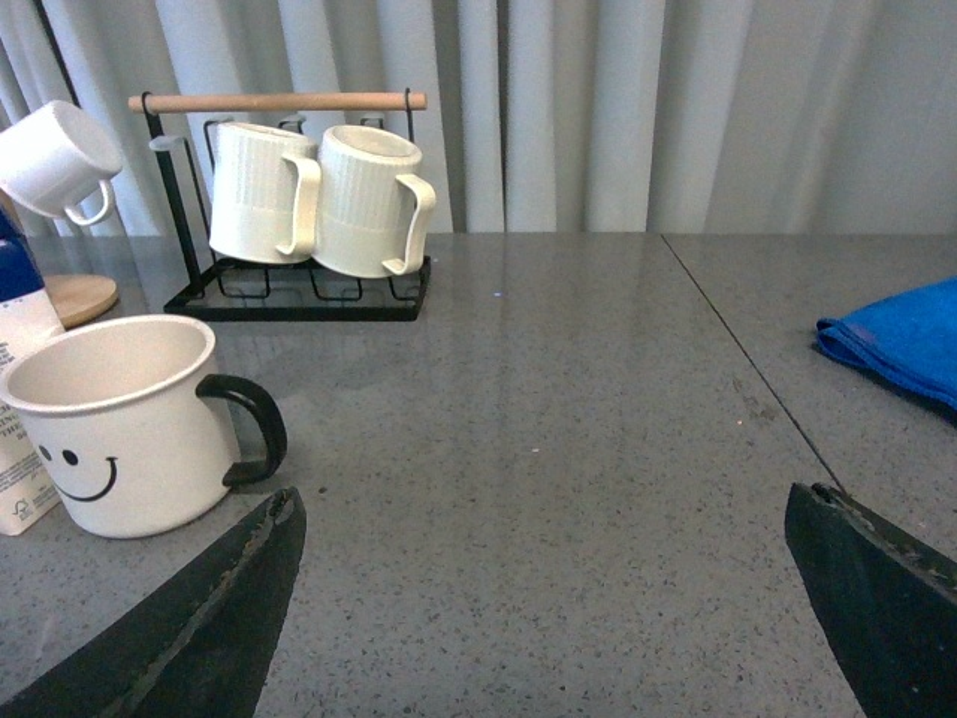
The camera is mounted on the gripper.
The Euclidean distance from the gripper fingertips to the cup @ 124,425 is 9.3 in.
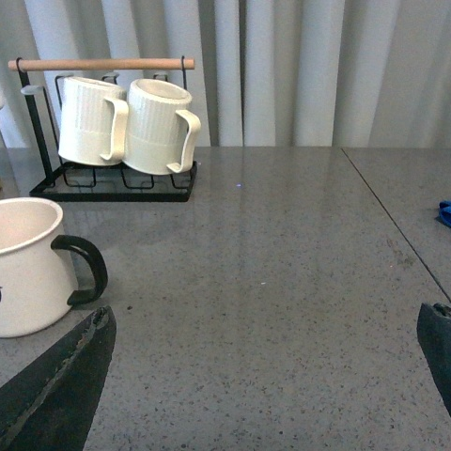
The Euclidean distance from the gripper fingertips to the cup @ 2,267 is 9.3 in.
